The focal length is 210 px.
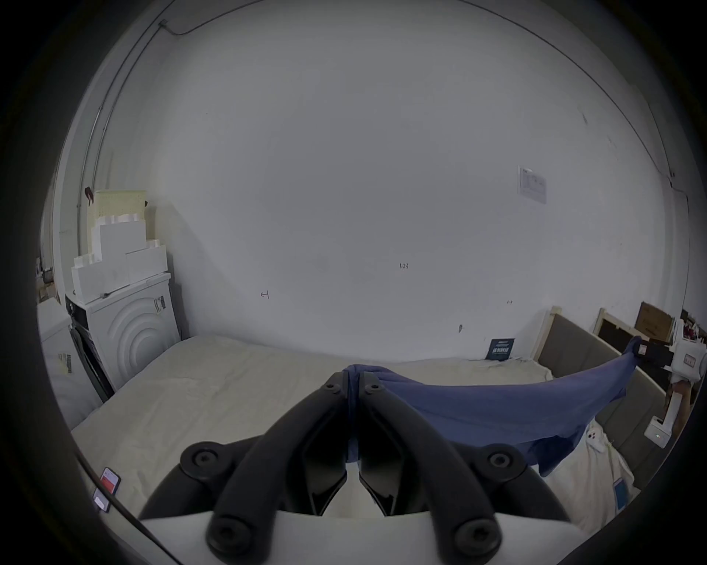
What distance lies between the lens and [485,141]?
0.70 metres

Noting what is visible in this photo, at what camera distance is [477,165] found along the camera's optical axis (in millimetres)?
742

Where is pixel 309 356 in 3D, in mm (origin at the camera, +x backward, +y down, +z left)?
(-950, 353, 212)

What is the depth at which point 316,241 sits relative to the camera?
0.88m

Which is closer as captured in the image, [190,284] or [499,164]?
[499,164]

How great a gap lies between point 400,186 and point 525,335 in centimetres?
109.1

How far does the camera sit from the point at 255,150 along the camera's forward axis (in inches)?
30.64

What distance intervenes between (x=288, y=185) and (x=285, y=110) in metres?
0.39

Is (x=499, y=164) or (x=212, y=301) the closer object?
(x=499, y=164)

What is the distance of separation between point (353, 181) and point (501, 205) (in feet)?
2.29

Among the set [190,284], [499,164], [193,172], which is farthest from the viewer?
[190,284]

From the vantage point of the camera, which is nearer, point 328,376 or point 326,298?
point 328,376

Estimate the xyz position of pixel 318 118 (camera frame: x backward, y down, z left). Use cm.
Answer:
(-72.9, -72.7, 15.6)

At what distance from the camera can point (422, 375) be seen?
85.1cm

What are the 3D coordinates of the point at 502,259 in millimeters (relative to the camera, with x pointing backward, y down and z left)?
(-844, -112, -722)

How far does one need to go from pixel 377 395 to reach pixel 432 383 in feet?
2.84

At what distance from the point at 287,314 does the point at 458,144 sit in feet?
3.74

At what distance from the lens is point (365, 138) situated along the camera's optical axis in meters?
0.75

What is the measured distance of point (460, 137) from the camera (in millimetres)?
711

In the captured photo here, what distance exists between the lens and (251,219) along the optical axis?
0.87m

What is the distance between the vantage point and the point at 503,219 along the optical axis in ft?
2.61

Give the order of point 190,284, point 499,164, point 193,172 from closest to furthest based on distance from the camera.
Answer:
point 499,164, point 193,172, point 190,284

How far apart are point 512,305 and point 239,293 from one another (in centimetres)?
142.9
